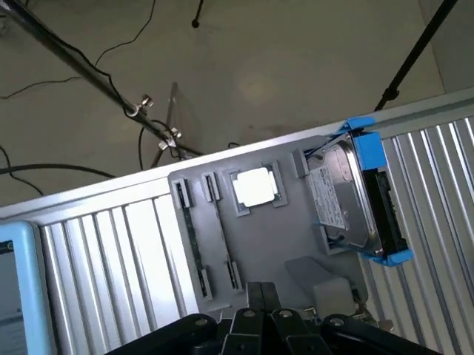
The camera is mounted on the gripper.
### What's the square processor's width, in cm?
Approx. 5.0 centimetres

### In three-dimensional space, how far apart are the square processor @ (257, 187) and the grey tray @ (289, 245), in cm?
Approx. 8.2 centimetres

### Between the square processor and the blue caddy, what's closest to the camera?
The blue caddy

